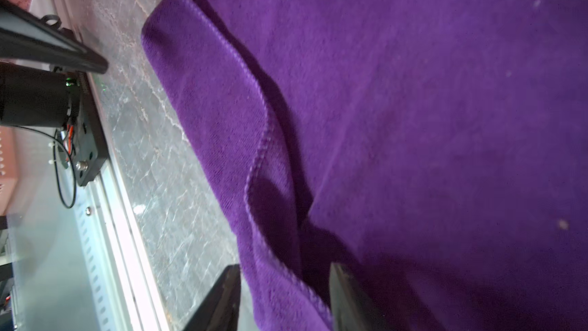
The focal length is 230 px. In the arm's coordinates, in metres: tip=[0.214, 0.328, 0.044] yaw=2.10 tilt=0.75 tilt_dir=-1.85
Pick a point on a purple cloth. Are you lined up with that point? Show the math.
Purple cloth: pixel (389, 88)
Going straight down, the gripper lands at: (313, 256)
Offset right in the picture ≈ 0.038 m
Offset up in the picture ≈ 0.075 m
Picture right, in the arm's axes = (cos(yaw), sin(yaw)) = (cos(2.10), sin(2.10)) = (-0.505, 0.863)
Picture up, in the arm's axes = (-sin(yaw), cos(yaw)) = (-0.863, -0.505)
Move = offset right * picture right + offset up * picture up = 0.038 * (-0.505, 0.863) + 0.075 * (-0.863, -0.505) = (-0.084, -0.005) m
Target = tip + move = (0.214, 0.328) + (-0.084, -0.005) = (0.130, 0.323) m
Distance to move = sqrt((-0.084)^2 + (-0.005)^2) = 0.084 m
Lined up (within 0.02 m)? 0.084 >= 0.02, so no
